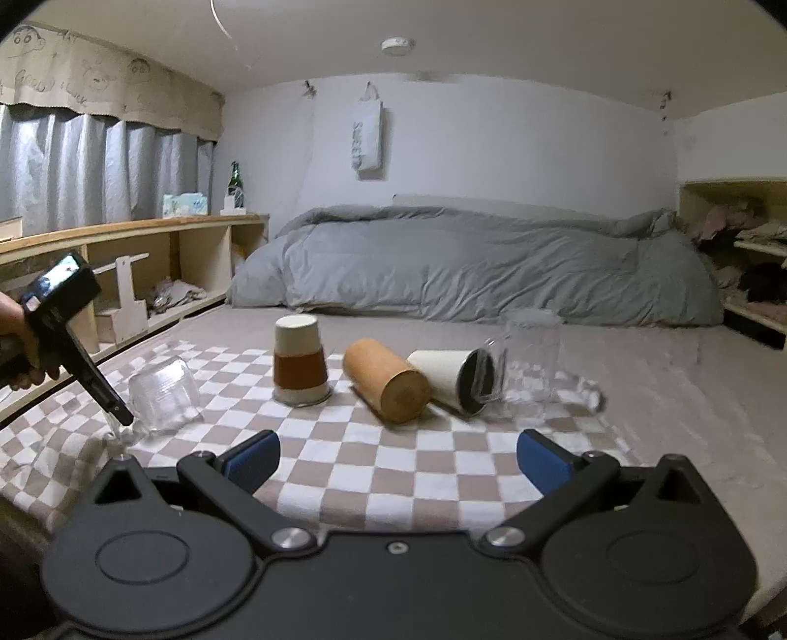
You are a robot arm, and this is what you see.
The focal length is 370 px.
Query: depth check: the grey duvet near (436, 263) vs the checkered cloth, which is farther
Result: The grey duvet is the farther one.
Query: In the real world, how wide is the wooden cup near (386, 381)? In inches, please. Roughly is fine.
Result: About 3 in, judging by the image.
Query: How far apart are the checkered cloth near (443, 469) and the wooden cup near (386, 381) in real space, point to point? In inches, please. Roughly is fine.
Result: 5 in or so.
